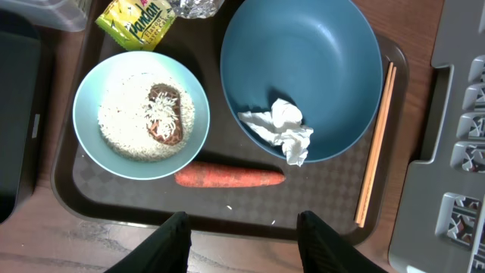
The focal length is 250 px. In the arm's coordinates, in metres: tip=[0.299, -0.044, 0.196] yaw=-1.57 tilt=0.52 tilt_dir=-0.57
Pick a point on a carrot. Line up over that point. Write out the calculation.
Carrot: pixel (202, 174)
Going straight down, the gripper lands at: (194, 164)
Gap right in the image ~ 0.008 m
Gap up in the image ~ -0.011 m
Image right, in the arm's axes = (cos(yaw), sin(yaw)) = (cos(-1.57), sin(-1.57)) = (0.001, -1.000)
Image up, in the arm's axes = (-sin(yaw), cos(yaw)) = (1.000, 0.001)
Move = gap right * image right + gap up * image up = 0.008 * (0.001, -1.000) + (-0.011) * (1.000, 0.001) = (-0.011, -0.008) m
New position = tip + move = (0.299, -0.044) + (-0.011, -0.008) = (0.288, -0.052) m
Distance to move = sqrt((-0.011)**2 + (-0.008)**2) = 0.014 m
Lined up to begin with (within 0.02 m)? 0.014 < 0.02, so yes
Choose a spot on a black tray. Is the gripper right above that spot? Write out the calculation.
Black tray: pixel (251, 211)
Going straight down, the gripper lands at: (194, 164)
Gap right in the image ~ 0.075 m
Gap up in the image ~ -0.067 m
Image right, in the arm's axes = (cos(yaw), sin(yaw)) = (cos(-1.57), sin(-1.57)) = (0.001, -1.000)
Image up, in the arm's axes = (-sin(yaw), cos(yaw)) = (1.000, 0.001)
Move = gap right * image right + gap up * image up = 0.075 * (0.001, -1.000) + (-0.067) * (1.000, 0.001) = (-0.067, -0.075) m
New position = tip + move = (0.299, -0.044) + (-0.067, -0.075) = (0.232, -0.119) m
Distance to move = sqrt((-0.067)**2 + (-0.075)**2) = 0.101 m
Lined up (within 0.02 m)? 0.101 >= 0.02, so no
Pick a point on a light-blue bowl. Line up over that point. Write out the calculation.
Light-blue bowl: pixel (133, 63)
Going straight down, the gripper lands at: (194, 164)
Gap right in the image ~ -0.060 m
Gap up in the image ~ 0.101 m
Image right, in the arm's axes = (cos(yaw), sin(yaw)) = (cos(-1.57), sin(-1.57)) = (0.001, -1.000)
Image up, in the arm's axes = (-sin(yaw), cos(yaw)) = (1.000, 0.001)
Move = gap right * image right + gap up * image up = -0.060 * (0.001, -1.000) + 0.101 * (1.000, 0.001) = (0.101, 0.060) m
New position = tip + move = (0.299, -0.044) + (0.101, 0.060) = (0.400, 0.016) m
Distance to move = sqrt(0.101**2 + 0.060**2) = 0.117 m
Lined up to begin with (within 0.02 m)? 0.117 >= 0.02, so no
